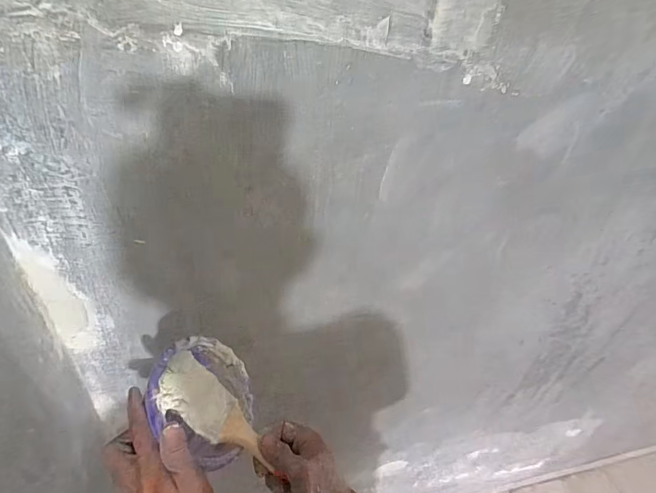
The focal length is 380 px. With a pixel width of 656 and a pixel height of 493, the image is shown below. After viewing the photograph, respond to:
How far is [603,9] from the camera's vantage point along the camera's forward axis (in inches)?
14.62

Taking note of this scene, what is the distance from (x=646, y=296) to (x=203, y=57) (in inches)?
33.88

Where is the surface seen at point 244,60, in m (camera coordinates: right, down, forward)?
(-0.071, -0.158, 0.326)

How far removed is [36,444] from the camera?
401mm

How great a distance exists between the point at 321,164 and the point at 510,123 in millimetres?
217

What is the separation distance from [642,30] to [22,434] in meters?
0.740

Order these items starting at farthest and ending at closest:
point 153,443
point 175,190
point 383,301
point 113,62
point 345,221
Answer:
1. point 383,301
2. point 345,221
3. point 175,190
4. point 153,443
5. point 113,62

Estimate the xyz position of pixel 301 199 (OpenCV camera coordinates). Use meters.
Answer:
(-0.029, -0.051, 0.421)

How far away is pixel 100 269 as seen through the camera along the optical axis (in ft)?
1.387

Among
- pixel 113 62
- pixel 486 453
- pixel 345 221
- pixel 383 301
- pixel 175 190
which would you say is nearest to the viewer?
pixel 113 62

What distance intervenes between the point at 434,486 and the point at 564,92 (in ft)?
3.736

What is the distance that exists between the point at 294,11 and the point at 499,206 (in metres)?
0.345

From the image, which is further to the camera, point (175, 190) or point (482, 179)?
point (482, 179)

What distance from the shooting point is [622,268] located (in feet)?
2.174

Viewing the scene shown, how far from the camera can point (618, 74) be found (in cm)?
41.9

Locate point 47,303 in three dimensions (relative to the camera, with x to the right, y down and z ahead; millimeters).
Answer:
(-318, 64, 437)

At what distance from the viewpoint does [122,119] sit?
1.091 feet

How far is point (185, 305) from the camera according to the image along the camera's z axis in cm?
47.3

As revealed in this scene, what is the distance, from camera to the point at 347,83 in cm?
35.8

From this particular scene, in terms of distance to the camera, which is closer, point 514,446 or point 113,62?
point 113,62

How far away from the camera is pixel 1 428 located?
1.133ft

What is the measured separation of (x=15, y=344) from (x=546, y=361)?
2.973ft

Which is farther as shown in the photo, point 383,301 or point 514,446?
point 514,446
